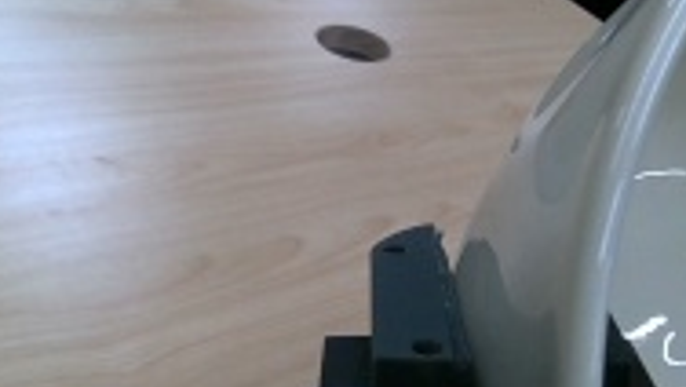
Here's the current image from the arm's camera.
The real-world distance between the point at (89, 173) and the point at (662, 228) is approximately 27cm.
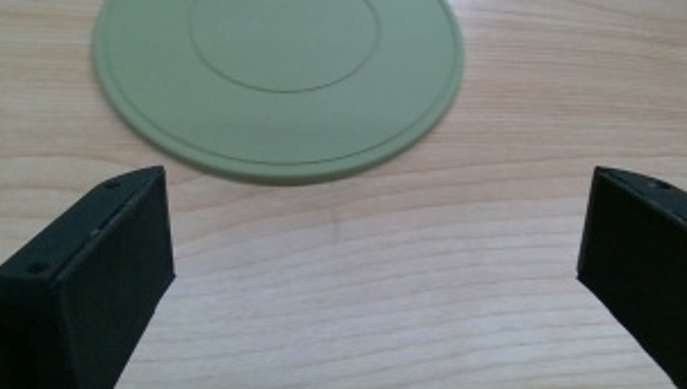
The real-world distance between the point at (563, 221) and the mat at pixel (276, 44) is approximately 13cm.
